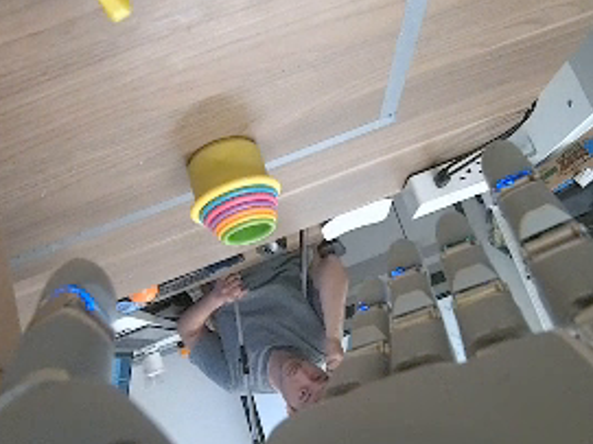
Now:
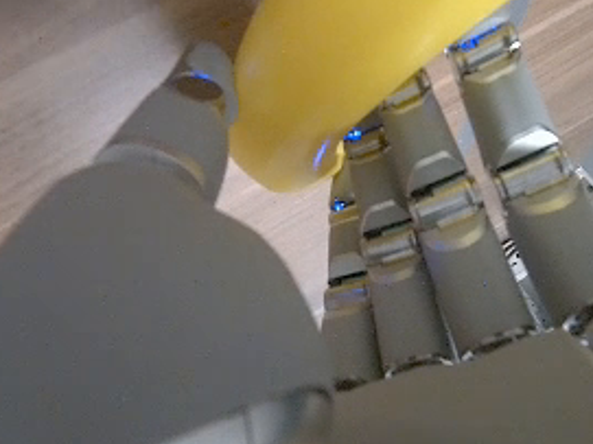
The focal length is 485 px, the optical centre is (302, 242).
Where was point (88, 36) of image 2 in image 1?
out of view
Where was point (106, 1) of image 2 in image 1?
out of view
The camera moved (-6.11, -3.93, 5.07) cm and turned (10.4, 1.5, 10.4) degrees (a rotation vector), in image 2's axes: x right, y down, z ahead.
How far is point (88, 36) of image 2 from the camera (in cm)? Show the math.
Same point in image 1: out of view, so can't triangulate
Depth by eye ≈ 13.5 cm
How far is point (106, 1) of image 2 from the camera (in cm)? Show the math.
Same point in image 1: out of view, so can't triangulate
Depth by eye ≈ 13.1 cm
